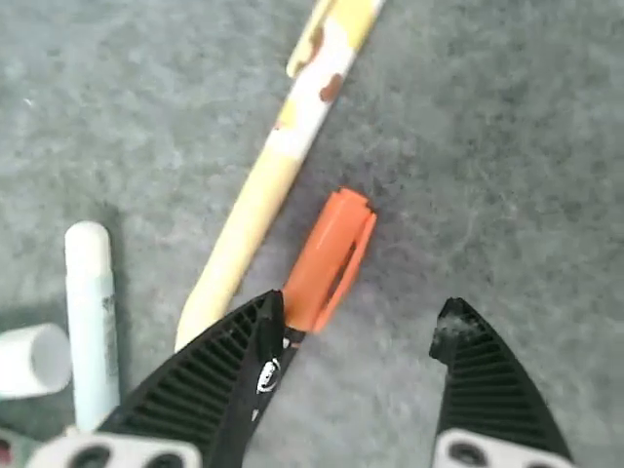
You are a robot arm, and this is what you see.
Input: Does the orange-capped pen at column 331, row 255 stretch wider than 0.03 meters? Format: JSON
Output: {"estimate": false}
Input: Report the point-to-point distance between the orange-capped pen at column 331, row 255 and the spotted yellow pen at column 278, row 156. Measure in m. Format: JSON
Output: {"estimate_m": 0.032}
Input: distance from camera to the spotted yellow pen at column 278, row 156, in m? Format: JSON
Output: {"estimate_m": 0.123}
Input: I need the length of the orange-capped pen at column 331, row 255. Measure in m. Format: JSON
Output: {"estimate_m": 0.043}
